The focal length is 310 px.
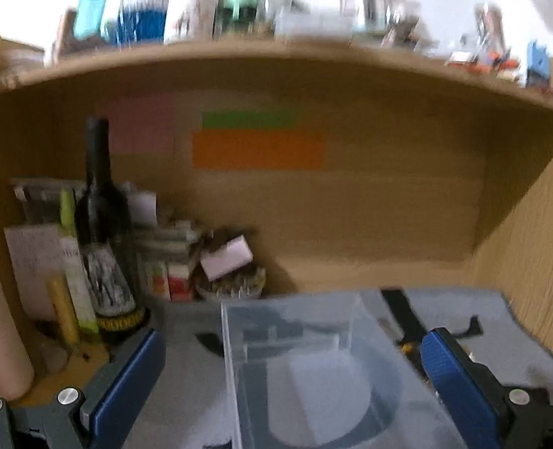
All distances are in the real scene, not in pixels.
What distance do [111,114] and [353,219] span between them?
44.2 cm

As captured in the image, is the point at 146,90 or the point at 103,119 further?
the point at 146,90

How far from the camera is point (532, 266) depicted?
0.356 metres

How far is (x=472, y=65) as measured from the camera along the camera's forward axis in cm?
24.2

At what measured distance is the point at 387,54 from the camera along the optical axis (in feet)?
0.762

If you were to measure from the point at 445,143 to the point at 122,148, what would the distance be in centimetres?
54.5

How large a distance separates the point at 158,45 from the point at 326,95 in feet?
0.945

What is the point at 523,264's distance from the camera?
1.240 ft

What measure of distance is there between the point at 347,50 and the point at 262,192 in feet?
0.938

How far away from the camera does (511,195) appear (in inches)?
16.16

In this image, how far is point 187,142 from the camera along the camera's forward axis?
18.06 inches

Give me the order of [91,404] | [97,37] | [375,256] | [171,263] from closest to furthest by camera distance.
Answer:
[91,404], [97,37], [171,263], [375,256]

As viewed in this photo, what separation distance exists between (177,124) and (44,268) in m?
0.293

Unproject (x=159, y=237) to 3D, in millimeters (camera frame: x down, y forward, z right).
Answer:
(15, 391, -156)

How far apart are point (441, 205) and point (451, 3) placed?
0.405m

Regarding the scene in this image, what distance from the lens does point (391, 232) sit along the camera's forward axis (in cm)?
51.3

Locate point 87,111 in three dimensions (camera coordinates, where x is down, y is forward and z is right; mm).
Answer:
(-194, 426, -319)

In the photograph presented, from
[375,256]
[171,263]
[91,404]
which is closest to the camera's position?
[91,404]

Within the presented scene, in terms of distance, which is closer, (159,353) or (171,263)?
(159,353)

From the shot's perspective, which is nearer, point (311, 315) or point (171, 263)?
point (311, 315)

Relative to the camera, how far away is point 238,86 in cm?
43.6

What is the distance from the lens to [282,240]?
1.673 feet

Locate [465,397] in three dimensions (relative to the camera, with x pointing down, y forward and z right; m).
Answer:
(0.049, 0.066, 0.054)
